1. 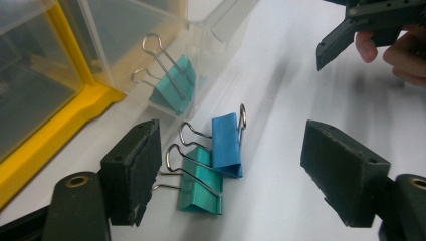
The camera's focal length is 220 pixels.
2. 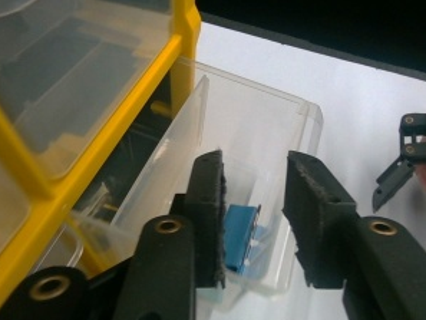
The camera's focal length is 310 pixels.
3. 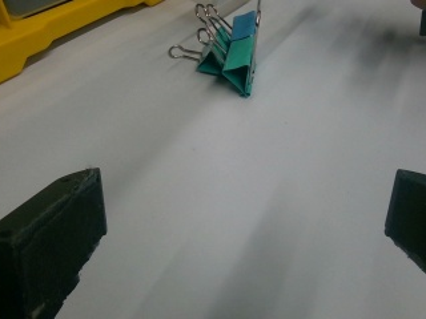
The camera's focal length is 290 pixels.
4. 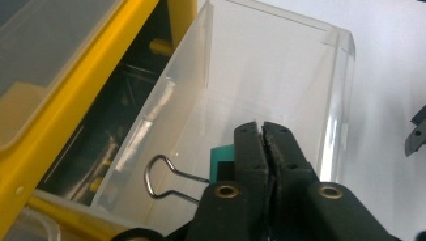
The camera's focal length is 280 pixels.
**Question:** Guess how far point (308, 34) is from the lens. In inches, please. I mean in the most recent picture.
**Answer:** around 5.7 inches

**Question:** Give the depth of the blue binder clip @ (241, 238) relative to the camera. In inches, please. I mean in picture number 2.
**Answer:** around 7.4 inches

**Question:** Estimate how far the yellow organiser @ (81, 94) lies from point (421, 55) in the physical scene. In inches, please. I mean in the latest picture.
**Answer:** around 12.6 inches

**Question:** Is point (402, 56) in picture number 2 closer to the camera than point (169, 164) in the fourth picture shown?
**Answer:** no

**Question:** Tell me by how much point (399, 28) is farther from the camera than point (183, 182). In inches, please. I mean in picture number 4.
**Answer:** around 3.7 inches

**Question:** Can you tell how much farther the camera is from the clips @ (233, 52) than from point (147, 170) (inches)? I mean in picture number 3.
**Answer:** around 1.9 inches

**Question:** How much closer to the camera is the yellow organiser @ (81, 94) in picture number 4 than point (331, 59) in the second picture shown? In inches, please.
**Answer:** 11.5 inches

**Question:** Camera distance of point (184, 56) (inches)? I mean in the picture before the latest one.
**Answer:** around 9.6 inches

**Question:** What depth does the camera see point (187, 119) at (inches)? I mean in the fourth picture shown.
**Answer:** around 8.6 inches

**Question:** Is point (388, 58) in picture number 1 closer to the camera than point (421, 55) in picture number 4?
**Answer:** yes

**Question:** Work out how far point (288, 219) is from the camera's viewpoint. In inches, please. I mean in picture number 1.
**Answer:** around 6.1 inches

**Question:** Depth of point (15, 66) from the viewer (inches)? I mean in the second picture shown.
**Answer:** around 3.4 inches

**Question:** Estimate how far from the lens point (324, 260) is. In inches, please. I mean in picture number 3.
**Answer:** around 5.9 inches

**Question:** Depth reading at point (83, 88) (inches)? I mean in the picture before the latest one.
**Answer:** around 8.1 inches

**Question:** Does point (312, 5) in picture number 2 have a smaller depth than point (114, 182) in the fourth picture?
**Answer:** no

